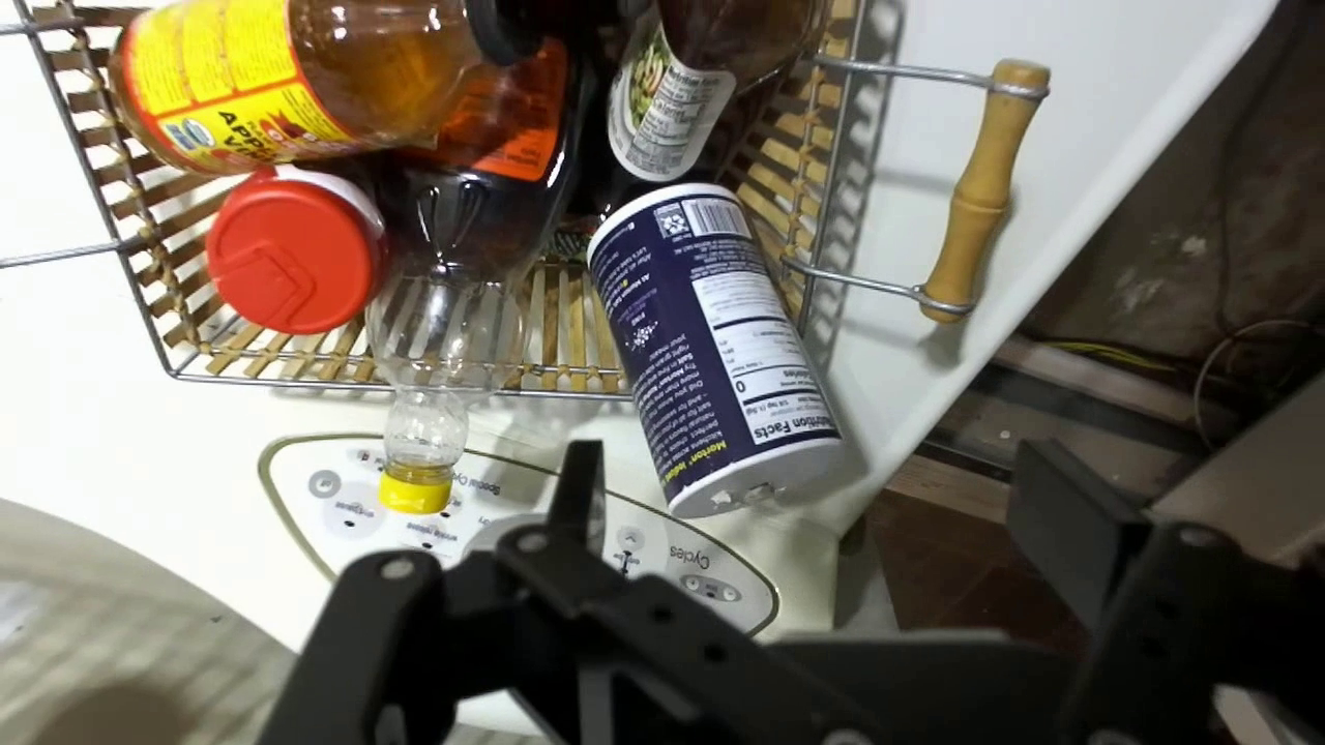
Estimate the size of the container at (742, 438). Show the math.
Real size ~ 14.7 cm
Opposite edges: (649, 194), (764, 495)
Size in the image = sqrt((764 - 649)**2 + (495 - 194)**2) = 322 px
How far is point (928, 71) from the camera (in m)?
0.301
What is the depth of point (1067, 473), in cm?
14.1
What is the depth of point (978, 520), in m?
1.741
